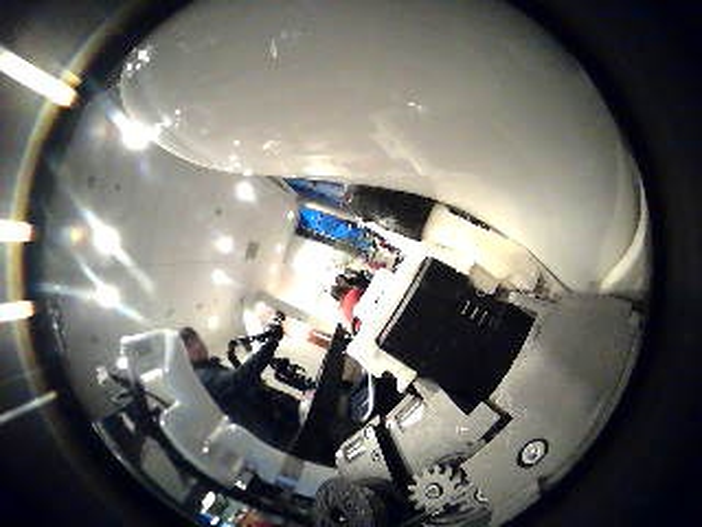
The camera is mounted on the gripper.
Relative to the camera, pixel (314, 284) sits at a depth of 5.832 m.
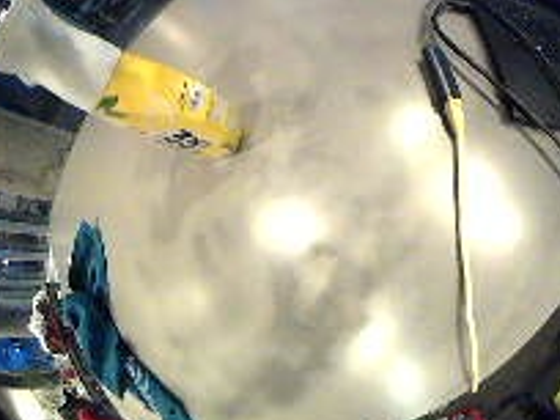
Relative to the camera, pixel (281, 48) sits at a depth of 0.213 m.
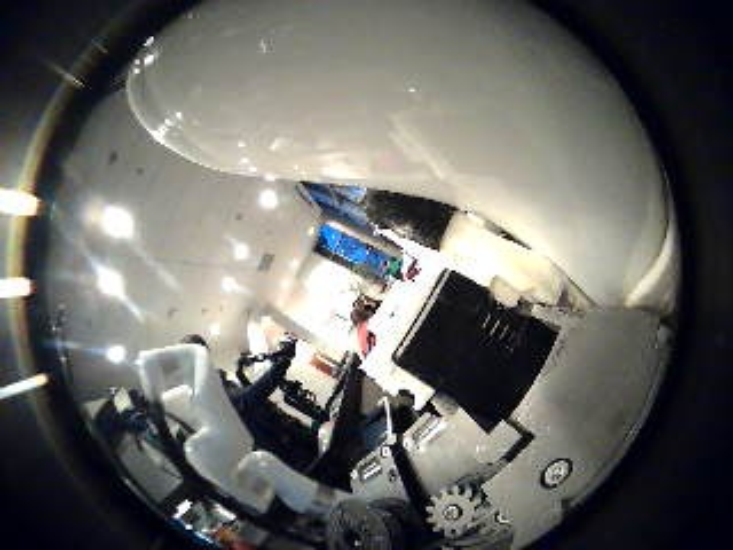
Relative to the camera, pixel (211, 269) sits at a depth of 2.922 m.
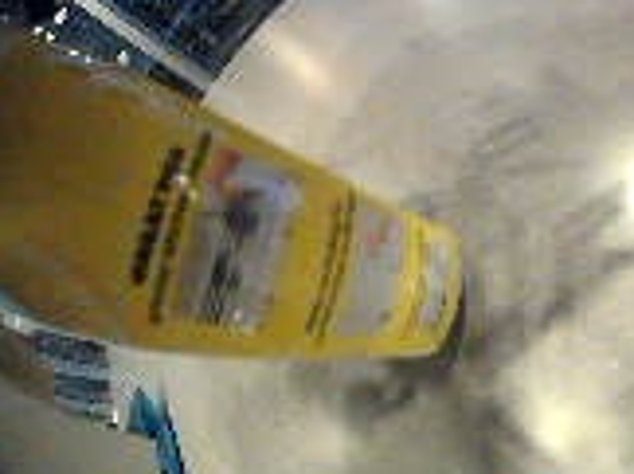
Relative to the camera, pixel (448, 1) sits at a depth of 0.163 m.
